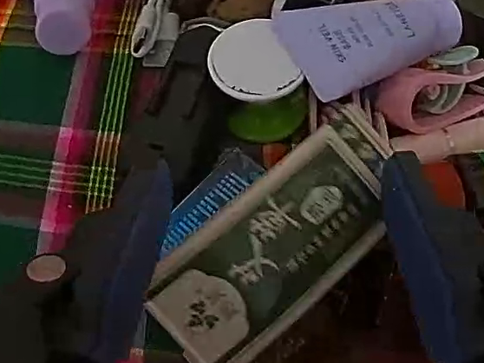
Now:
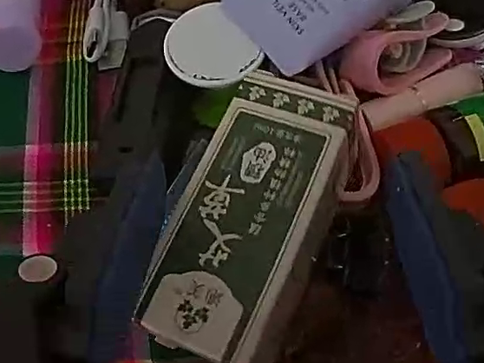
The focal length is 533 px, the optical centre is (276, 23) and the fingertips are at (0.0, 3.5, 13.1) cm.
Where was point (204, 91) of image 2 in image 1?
[241, 104]
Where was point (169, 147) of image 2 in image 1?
[199, 152]
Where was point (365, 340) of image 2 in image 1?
out of view
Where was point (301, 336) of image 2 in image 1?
[291, 354]
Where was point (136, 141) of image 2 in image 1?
[168, 141]
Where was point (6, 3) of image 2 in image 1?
out of view
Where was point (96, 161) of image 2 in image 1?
[126, 154]
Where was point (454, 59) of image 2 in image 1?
out of view
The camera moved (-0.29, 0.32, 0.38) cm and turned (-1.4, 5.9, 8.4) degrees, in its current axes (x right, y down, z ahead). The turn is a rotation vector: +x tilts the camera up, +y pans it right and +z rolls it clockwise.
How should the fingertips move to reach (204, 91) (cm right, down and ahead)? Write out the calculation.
Match in image 1: (241, 104)
Lens distortion: small
Without the rotation = (241, 104) rotated by (1.4, -5.9, -8.4) degrees = (197, 100)
Parallax in y = 100 - 91 = 9 px, too small to triangulate
Depth ≈ 17.8 cm
Right of the camera = (x - centre x) × depth / focal length = (204 - 276) × 17.8 / 533 = -2.4 cm
Down from the camera = (y - centre y) × depth / focal length = (91 - 23) × 17.8 / 533 = 2.3 cm
From the fingertips = (right, down, depth) - fingertips = (-2.4, 2.3, 17.8) - (0.0, 3.5, 13.1) = (-2.4, -1.2, 4.7) cm
Would the fingertips close on that exact spot? no
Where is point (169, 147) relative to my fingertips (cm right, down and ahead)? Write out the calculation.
Match in image 1: (199, 152)
Lens distortion: small
Without the rotation = (199, 152) rotated by (1.4, -5.9, -8.4) degrees = (162, 155)
Parallax in y = 155 - 147 = 8 px, too small to triangulate
Depth ≈ 16.1 cm
Right of the camera = (x - centre x) × depth / focal length = (169 - 276) × 16.1 / 533 = -3.2 cm
Down from the camera = (y - centre y) × depth / focal length = (147 - 23) × 16.1 / 533 = 3.7 cm
From the fingertips = (right, down, depth) - fingertips = (-3.2, 3.7, 16.1) - (0.0, 3.5, 13.1) = (-3.2, 0.2, 3.0) cm
Would the fingertips close on that exact spot? no
